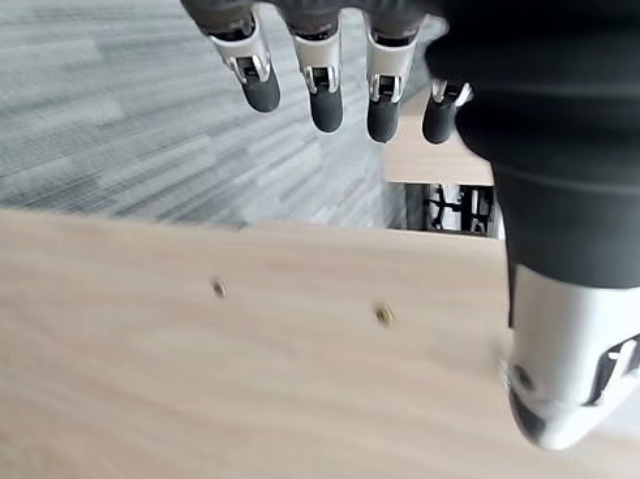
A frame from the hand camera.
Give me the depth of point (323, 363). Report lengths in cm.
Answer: 21.3 cm
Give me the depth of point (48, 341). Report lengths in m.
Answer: 0.303 m
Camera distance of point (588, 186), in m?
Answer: 0.058 m
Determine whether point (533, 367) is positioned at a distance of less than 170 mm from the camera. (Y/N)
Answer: Y
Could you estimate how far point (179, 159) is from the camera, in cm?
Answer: 105.2 cm
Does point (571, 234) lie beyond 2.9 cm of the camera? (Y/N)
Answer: Y
